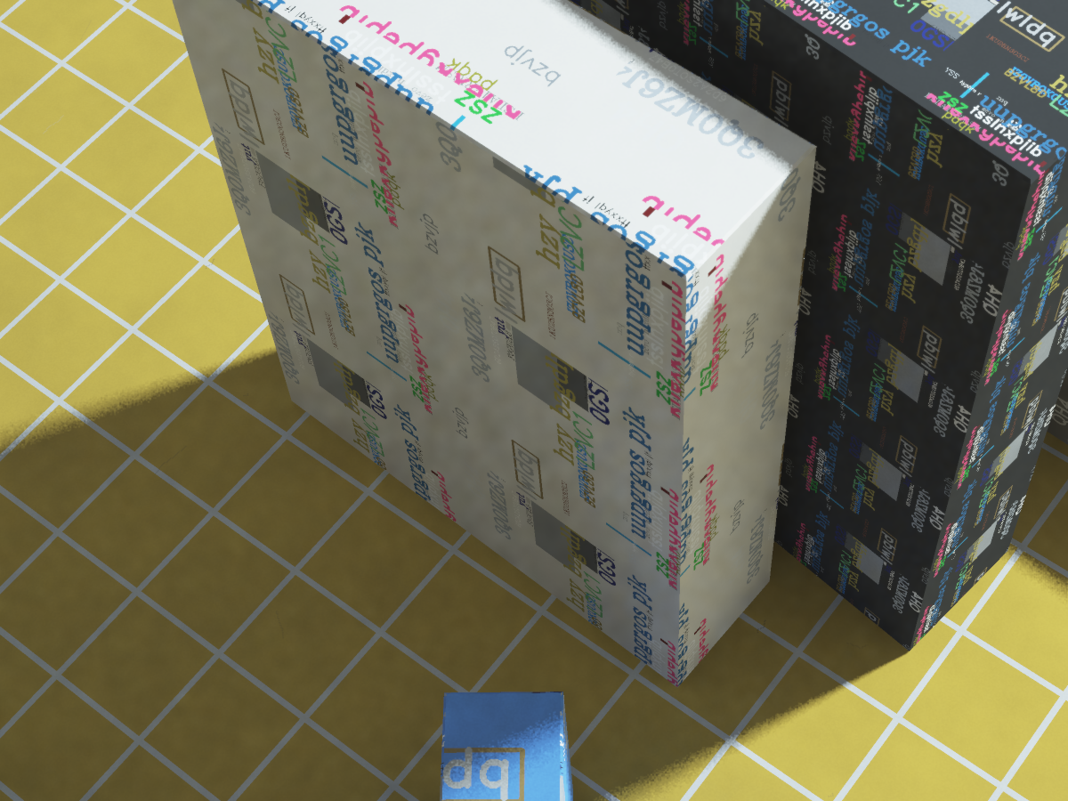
Looking at this photo, what's the depth of the box at column 527, row 284? Use inches. A rough figure will do. Just the number. 22
Given 15 in, is pixel column 693, row 501 nearer the camera than that? Write 1 for yes and 0 for no. 0
If you measured straight from the box at column 527, row 284 to pixel column 697, row 119 with a ruler, what would you get? Use inches. A rough figure will do. Just the number. 3
